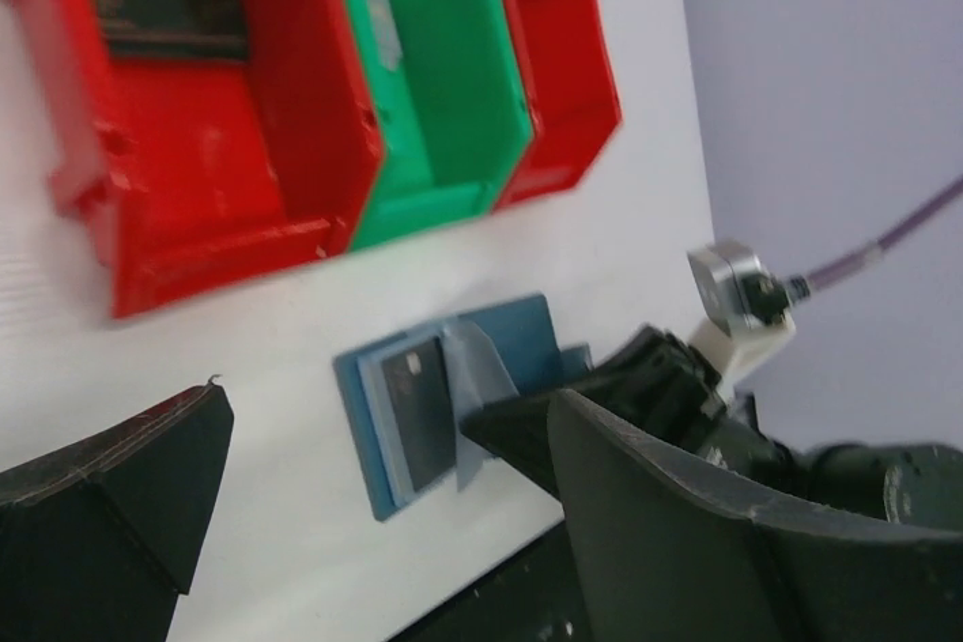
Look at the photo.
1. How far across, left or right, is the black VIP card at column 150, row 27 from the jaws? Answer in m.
0.108 left
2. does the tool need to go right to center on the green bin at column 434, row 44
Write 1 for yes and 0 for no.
1
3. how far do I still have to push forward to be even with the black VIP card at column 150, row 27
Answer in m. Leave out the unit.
0.181
